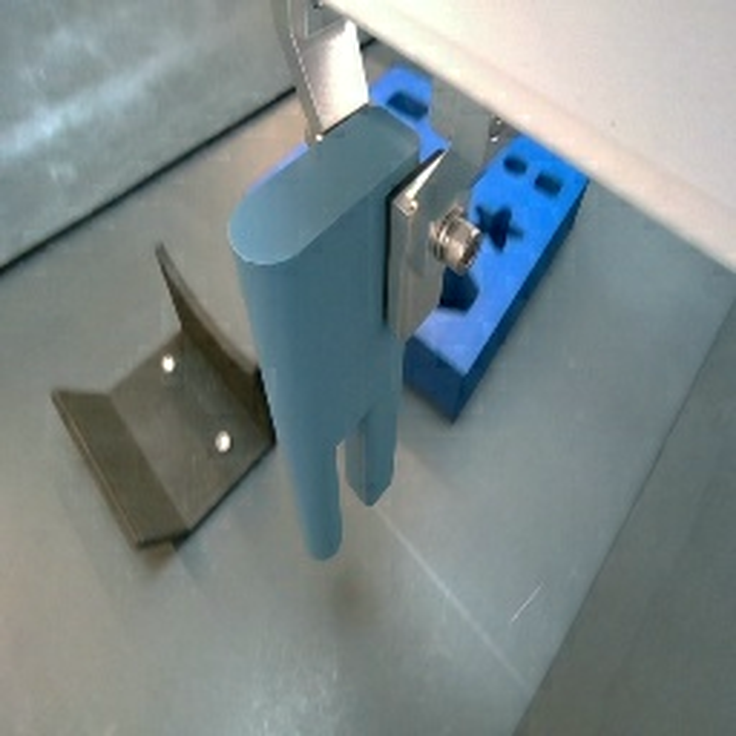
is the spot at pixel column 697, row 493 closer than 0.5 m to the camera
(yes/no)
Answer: yes
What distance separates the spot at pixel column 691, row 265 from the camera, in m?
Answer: 0.428
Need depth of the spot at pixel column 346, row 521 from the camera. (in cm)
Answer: 31.1
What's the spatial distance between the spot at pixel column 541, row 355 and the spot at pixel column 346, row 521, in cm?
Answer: 19.7
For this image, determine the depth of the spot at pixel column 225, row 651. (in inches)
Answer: 10.8
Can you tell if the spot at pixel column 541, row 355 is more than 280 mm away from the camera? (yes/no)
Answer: yes
